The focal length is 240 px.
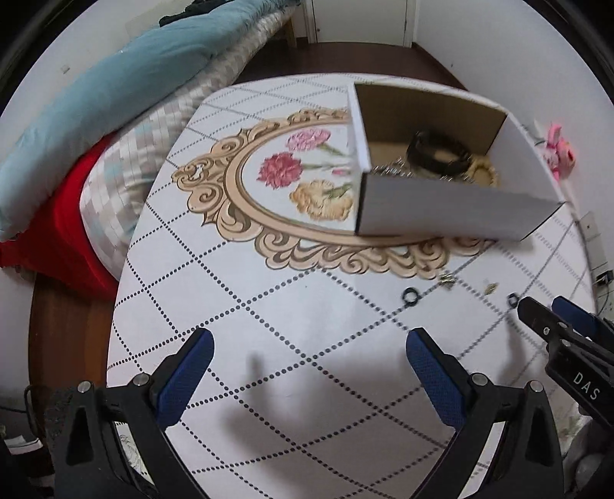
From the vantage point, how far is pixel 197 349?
9.2 centimetres

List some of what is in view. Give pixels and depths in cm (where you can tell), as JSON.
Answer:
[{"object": "white cardboard box", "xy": [441, 207], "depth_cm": 13.6}, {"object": "patterned table", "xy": [215, 292], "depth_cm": 17.4}, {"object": "silver chain", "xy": [392, 169]}, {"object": "beaded bracelet", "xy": [484, 173]}, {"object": "black band", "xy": [438, 154]}, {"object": "teal duvet", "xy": [96, 96]}]

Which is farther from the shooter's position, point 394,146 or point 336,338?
point 394,146

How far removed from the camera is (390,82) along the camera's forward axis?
271mm

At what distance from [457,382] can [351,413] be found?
3.70 inches

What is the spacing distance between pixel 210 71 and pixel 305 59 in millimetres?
1331

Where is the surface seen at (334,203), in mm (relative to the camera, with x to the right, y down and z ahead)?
(22, -48, 193)

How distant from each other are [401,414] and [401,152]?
0.230m

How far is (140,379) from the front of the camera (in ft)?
0.205

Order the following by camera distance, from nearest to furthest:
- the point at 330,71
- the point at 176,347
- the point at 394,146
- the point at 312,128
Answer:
the point at 176,347 → the point at 394,146 → the point at 312,128 → the point at 330,71

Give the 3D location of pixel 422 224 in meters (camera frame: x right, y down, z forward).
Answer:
(0.083, -0.027, 0.158)

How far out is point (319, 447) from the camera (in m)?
0.124

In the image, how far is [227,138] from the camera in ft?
0.803

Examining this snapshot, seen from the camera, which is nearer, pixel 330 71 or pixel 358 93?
pixel 358 93

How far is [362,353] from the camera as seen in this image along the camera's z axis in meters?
0.147

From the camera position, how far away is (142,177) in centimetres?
26.1

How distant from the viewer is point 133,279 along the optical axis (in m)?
0.186

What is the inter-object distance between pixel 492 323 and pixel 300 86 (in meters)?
0.375
